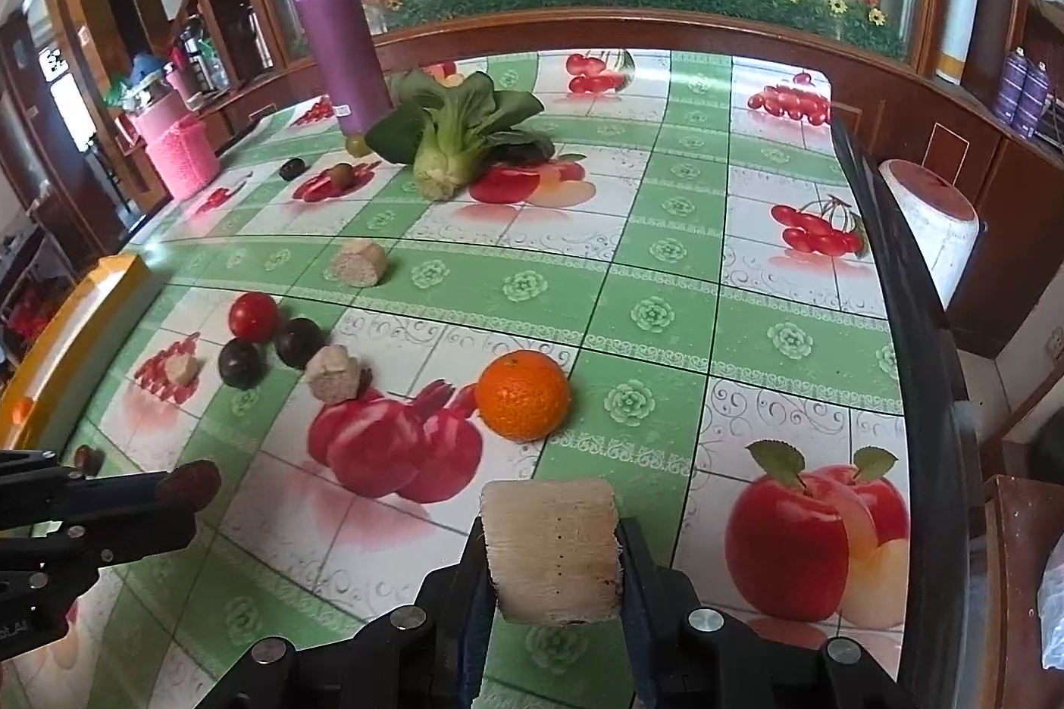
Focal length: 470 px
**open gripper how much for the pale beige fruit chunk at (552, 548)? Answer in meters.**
0.028 meters

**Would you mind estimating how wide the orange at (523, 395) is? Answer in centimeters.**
3.4 centimeters

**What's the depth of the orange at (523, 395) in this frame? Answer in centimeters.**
16.5 centimeters

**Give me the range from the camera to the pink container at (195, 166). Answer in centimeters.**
39.5 centimeters

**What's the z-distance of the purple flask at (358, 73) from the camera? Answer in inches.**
13.7 inches

